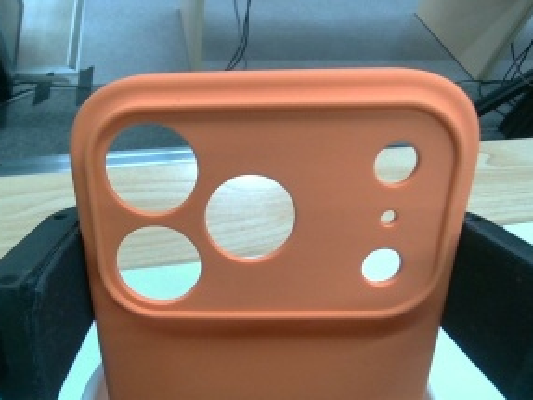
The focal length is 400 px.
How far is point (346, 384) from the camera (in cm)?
8.6
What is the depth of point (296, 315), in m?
0.078
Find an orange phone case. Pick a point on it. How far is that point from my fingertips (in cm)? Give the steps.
Where the fingertips would meet: at (253, 228), depth: about 11.2 cm
Orange phone case: at (281, 358), depth: about 8.2 cm
Forward = object depth - fingertip depth = 8.2 - 11.2 = -3.0 cm
Right of the fingertips: about 0.3 cm
Down from the fingertips: about 2.6 cm
Total distance = sqrt(forward^2 + right^2 + down^2) = sqrt((-3.0)^2 + 0.3^2 + 2.6^2) = 4.0 cm
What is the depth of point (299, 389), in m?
0.086
